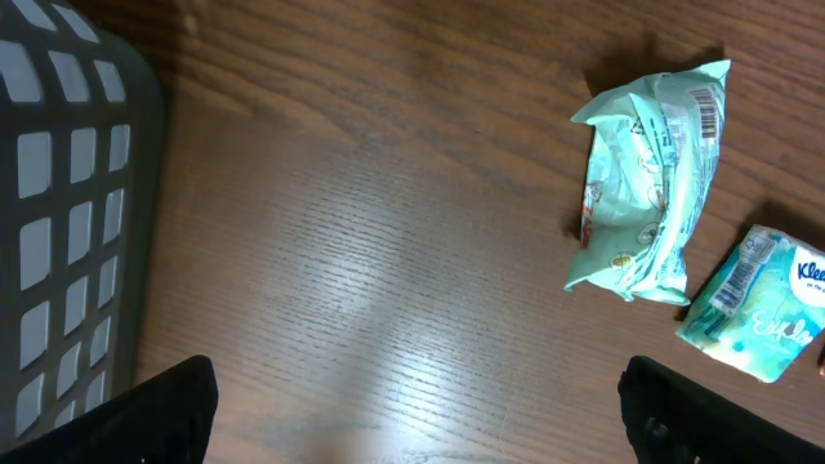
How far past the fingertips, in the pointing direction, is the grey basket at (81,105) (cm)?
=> 9.3
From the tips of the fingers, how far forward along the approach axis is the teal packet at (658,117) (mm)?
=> 115
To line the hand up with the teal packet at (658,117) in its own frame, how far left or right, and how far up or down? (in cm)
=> right: 10.7; up: 3.7
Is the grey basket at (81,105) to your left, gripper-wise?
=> Yes
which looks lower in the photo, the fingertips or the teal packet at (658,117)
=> The fingertips
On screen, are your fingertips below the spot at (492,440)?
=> No
